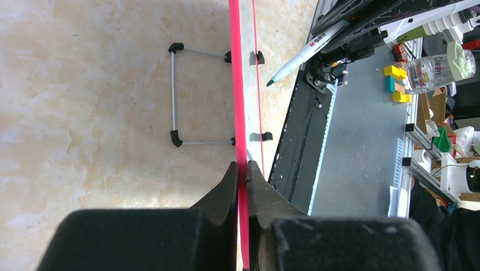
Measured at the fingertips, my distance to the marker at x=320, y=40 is 118 millimeters.
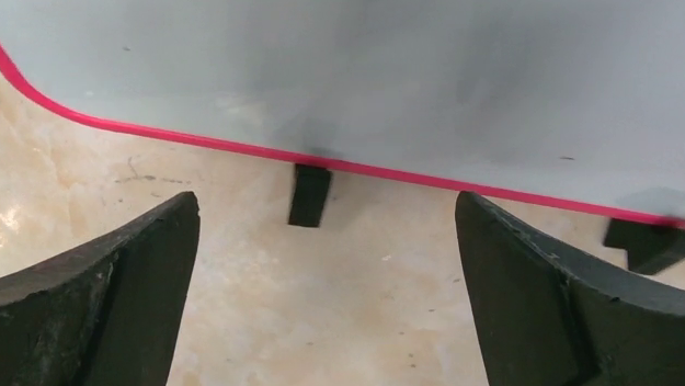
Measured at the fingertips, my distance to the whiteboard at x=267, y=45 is 80 millimeters.
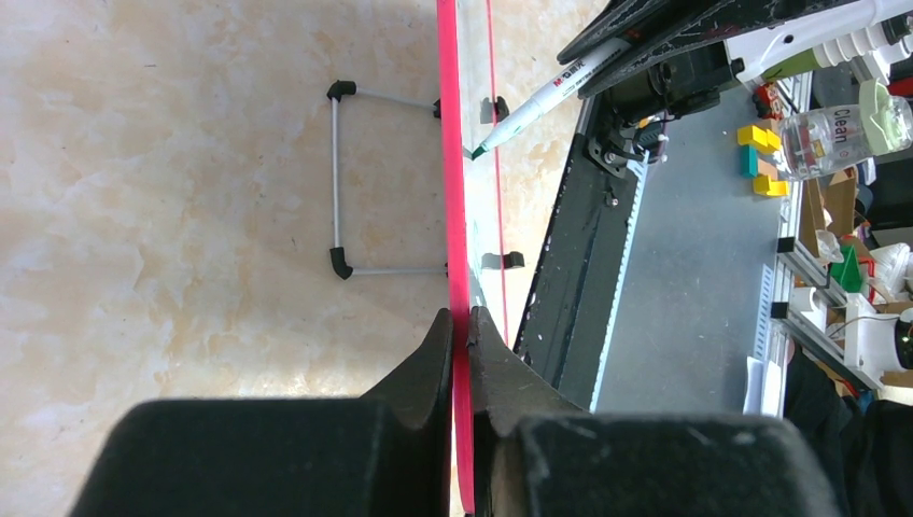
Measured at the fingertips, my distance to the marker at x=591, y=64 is 119 millimeters.
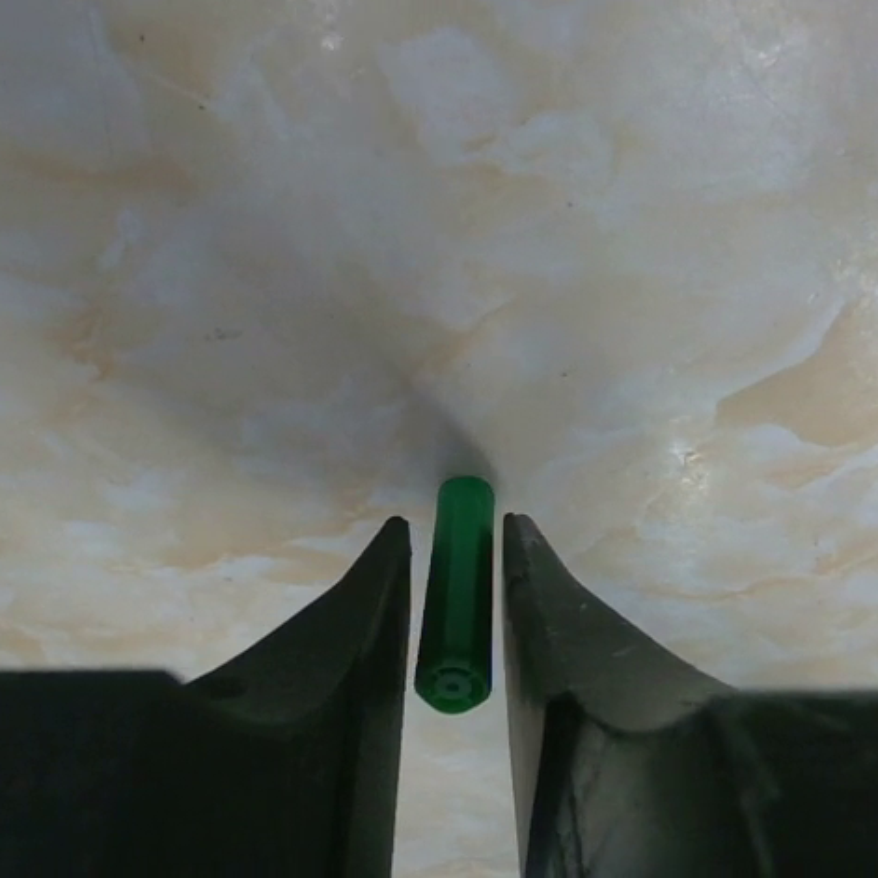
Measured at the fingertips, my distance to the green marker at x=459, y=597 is 20 millimeters.
